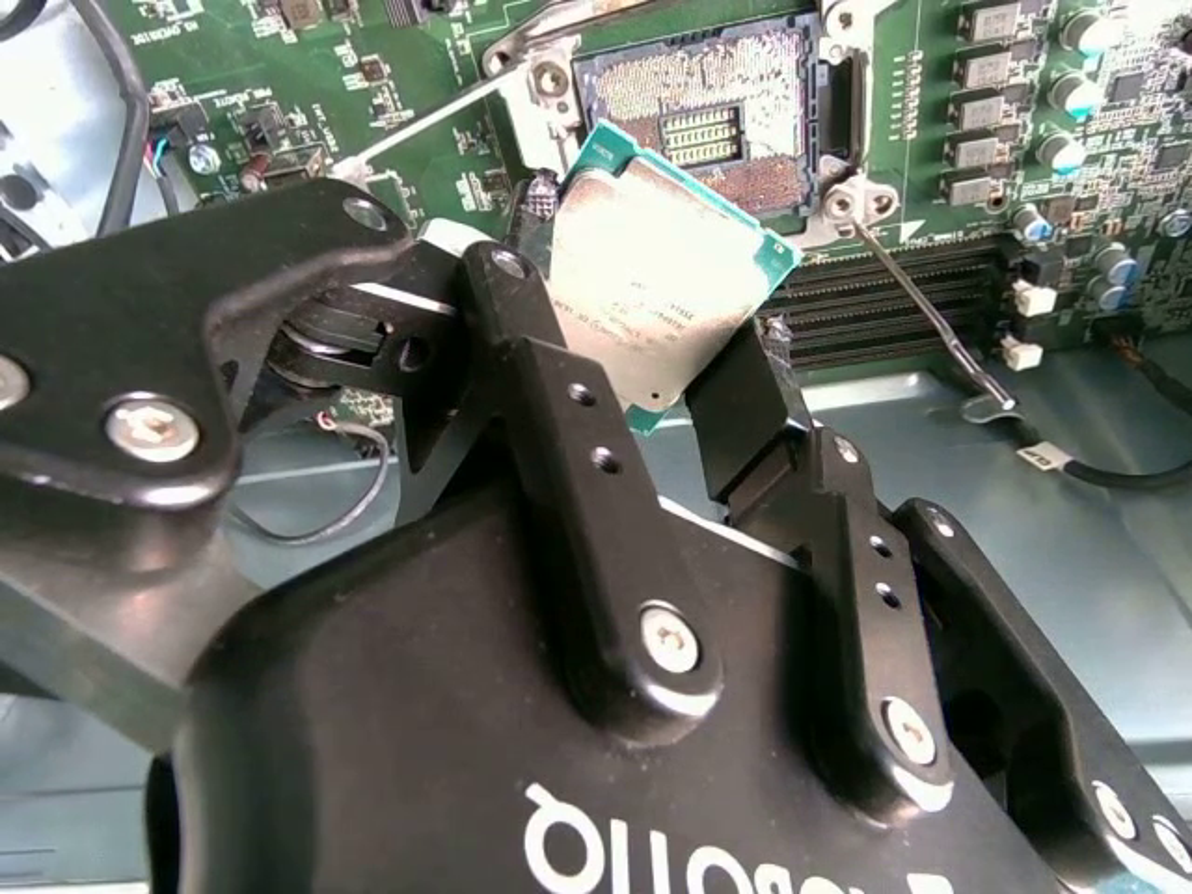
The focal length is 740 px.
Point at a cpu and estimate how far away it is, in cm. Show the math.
Location: (656, 280)
Edge pixels: (558, 199), (723, 345)
Span in the image = √((723 - 558)² + (345 - 199)²) = 220 px
Real span ≈ 4.4 cm
Distance = focal length · real span / span in the image = 740 · 4.4 / 220 = 14.8 cm
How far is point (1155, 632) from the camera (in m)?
0.174
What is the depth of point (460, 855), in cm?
5.2
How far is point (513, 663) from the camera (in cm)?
6.7
